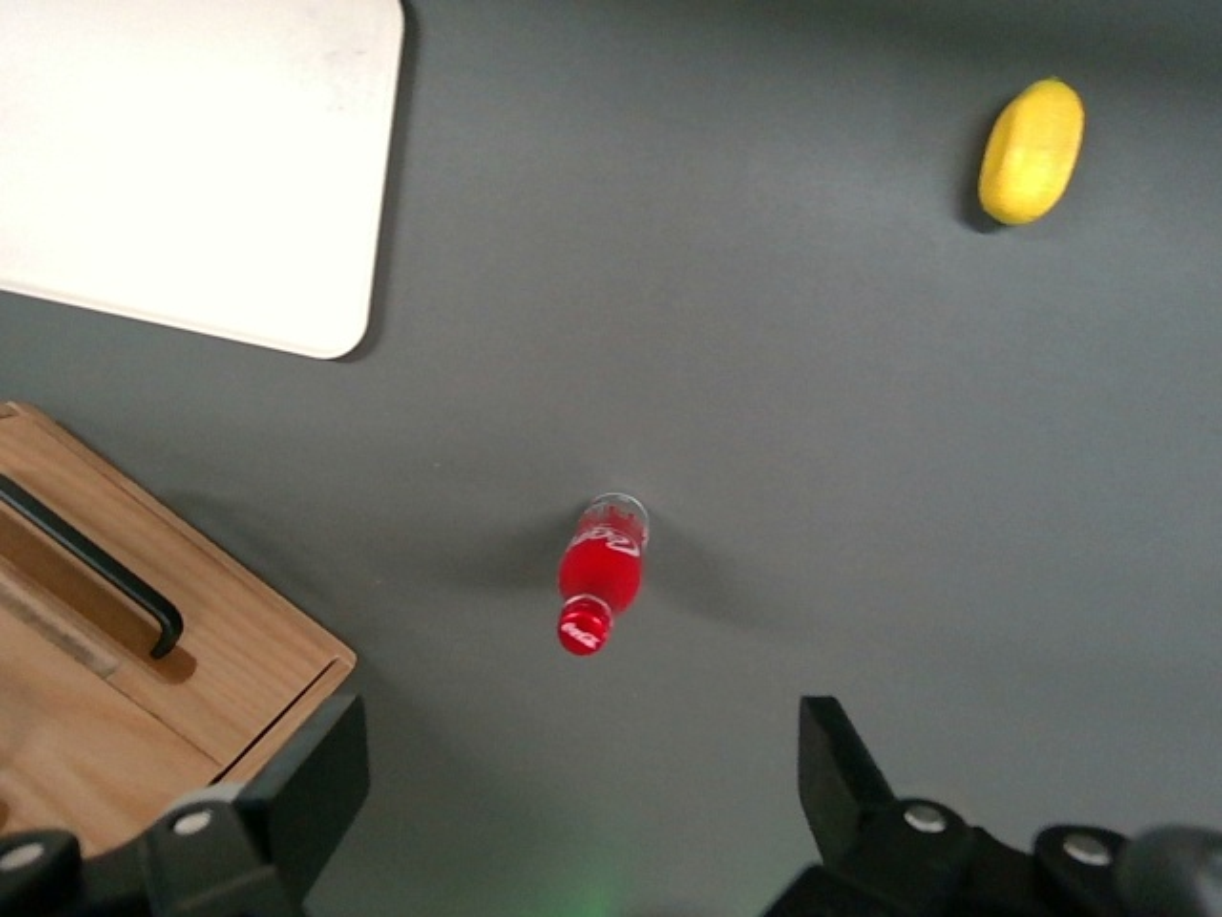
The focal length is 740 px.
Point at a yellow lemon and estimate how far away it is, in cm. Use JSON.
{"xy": [1032, 149], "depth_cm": 45.7}
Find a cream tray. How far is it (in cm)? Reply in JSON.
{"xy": [189, 153], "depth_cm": 53.6}
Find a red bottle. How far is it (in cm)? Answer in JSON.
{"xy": [600, 572], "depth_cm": 44.6}
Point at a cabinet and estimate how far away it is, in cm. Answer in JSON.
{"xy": [249, 660], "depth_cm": 53.4}
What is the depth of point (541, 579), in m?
0.596
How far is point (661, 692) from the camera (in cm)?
61.2
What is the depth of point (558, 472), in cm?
57.5
